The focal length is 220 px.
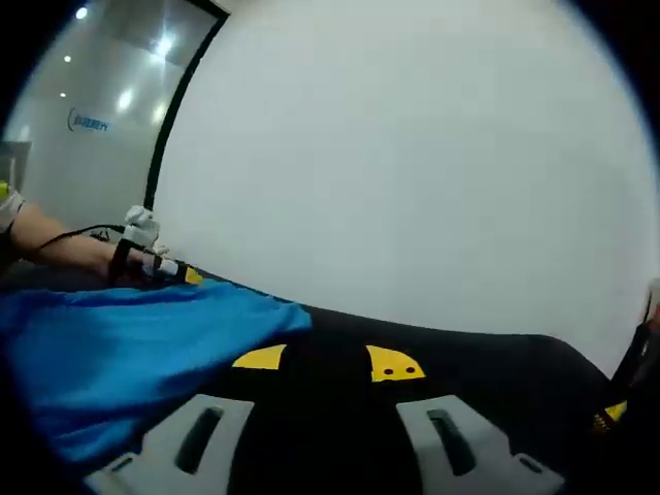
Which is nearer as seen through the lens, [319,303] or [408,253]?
[408,253]

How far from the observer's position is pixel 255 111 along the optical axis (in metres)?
0.480

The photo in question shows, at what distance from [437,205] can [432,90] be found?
0.238m

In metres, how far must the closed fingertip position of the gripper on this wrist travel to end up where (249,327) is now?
0.148

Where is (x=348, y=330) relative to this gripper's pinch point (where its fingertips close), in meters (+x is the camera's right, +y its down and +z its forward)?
(0.018, 0.069, 0.180)

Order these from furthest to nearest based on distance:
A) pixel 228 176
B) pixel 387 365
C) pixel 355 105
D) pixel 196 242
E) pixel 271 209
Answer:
pixel 196 242, pixel 228 176, pixel 271 209, pixel 355 105, pixel 387 365

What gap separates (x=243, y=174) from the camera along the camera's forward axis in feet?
1.610

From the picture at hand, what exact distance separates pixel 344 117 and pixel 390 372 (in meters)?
0.434

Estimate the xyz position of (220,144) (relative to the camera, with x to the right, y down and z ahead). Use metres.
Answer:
(-0.322, -0.303, 0.538)

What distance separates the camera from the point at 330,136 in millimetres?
393

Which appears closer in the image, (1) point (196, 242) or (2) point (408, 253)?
(2) point (408, 253)

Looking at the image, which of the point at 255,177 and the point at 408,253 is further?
the point at 255,177

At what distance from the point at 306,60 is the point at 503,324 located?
739 mm

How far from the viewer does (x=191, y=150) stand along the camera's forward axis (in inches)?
24.17

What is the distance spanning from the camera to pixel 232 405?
0.173 ft

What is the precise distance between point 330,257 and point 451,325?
0.251 m

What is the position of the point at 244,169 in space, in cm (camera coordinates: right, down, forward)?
(-20.8, -19.2, 48.9)

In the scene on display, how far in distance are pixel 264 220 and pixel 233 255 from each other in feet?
0.440

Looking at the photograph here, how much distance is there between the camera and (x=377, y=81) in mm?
347

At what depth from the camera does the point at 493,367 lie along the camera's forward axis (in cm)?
17.8

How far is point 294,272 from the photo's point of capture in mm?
435

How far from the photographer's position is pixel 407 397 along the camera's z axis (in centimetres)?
6.1

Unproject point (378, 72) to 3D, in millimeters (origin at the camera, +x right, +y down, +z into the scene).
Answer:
(107, -372, 344)

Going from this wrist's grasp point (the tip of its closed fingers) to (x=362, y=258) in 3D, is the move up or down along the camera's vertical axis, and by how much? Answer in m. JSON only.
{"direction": "up", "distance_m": 0.036}

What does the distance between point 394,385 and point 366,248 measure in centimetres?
30.8

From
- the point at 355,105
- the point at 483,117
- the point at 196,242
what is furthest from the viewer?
the point at 196,242

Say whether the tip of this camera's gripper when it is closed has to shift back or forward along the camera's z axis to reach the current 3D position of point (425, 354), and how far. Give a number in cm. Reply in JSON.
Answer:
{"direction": "forward", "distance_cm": 10.4}
